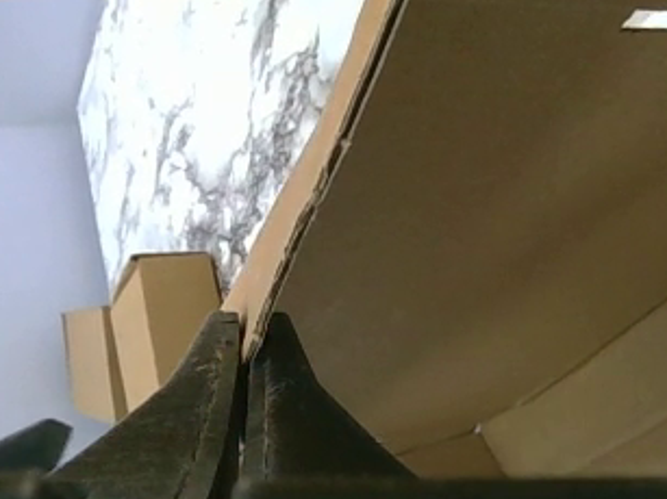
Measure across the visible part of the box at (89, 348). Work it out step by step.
Physical size: about 9.6 cm
Edges: (82, 309), (102, 420)
Size in the image = sqrt((102 - 82)^2 + (420 - 309)^2) = 113 px
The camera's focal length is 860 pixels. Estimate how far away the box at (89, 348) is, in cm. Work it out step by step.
Distance from the camera = focal length * physical size / size in the image = 860 * 9.6 / 113 = 73.1 cm
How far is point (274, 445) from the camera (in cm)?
8.8
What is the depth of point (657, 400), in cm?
23.4
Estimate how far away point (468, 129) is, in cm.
13.3
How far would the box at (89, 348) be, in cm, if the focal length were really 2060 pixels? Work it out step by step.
Distance from the camera = focal length * physical size / size in the image = 2060 * 9.6 / 113 = 175.0 cm
